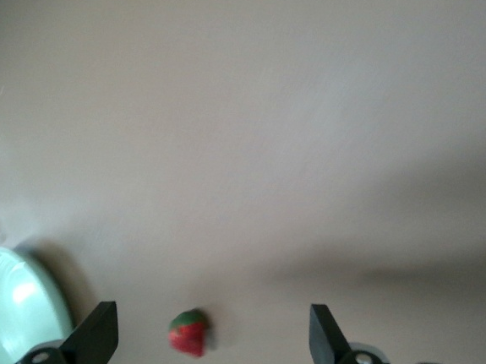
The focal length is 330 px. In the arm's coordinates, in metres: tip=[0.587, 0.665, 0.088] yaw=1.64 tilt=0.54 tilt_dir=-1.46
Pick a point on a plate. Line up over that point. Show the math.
Plate: pixel (22, 312)
Where the gripper would land: (287, 255)
Gap right in the picture ≈ -0.379 m
Gap up in the picture ≈ -0.141 m
Picture right, in the arm's axes = (cos(yaw), sin(yaw)) = (cos(1.64), sin(1.64)) = (-0.069, 0.998)
Picture up, in the arm's axes = (-sin(yaw), cos(yaw)) = (-0.998, -0.069)
Move = gap right × picture right + gap up × picture up = -0.379 × (-0.069, 0.998) + (-0.141) × (-0.998, -0.069) = (0.167, -0.369) m
New position = tip + move = (0.587, 0.665) + (0.167, -0.369) = (0.754, 0.296) m
Length of the move = √(0.167² + (-0.369)²) = 0.405 m
Already lined up (within 0.02 m)? 0.405 ≥ 0.02, so no
